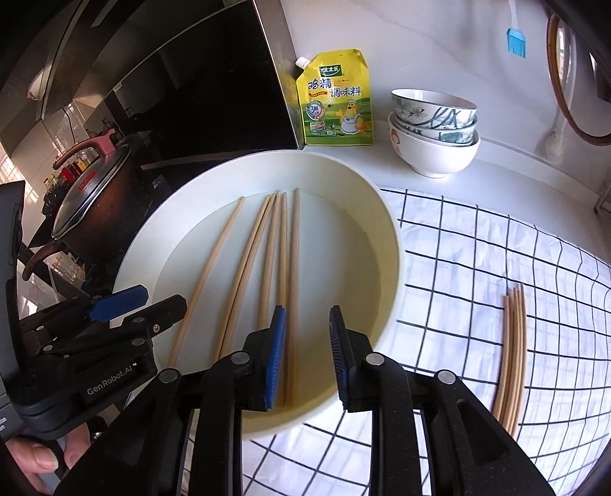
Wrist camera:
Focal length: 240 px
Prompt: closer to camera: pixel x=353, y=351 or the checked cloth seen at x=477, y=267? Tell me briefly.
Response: Pixel x=353, y=351 is nearer.

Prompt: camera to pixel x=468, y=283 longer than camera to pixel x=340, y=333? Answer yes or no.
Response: Yes.

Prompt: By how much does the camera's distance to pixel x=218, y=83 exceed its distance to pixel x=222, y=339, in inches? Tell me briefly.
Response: It's 3.9 in farther away.

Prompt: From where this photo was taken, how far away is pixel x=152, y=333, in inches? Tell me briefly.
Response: Looks like 4.5 in.

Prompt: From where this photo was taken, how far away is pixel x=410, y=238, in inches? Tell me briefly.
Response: That's 9.5 in.

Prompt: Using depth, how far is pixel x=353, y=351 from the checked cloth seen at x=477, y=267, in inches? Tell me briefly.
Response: Looks like 8.3 in.

